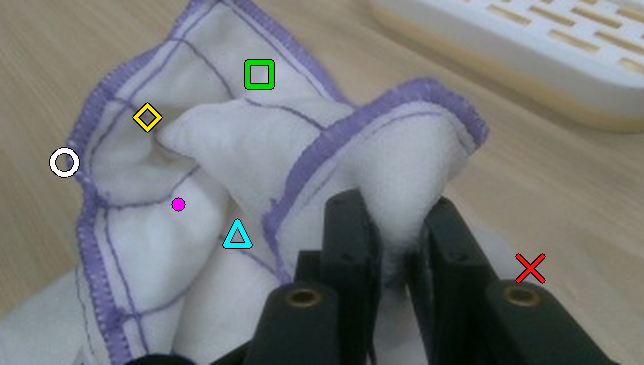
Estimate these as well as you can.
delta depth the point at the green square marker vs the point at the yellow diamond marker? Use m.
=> 0.027 m
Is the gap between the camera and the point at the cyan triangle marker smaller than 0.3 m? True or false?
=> True
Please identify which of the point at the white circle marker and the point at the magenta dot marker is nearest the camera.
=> The point at the magenta dot marker
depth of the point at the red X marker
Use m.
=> 0.151 m
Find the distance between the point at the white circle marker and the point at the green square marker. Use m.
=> 0.112 m
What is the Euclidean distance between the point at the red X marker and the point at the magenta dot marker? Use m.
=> 0.132 m
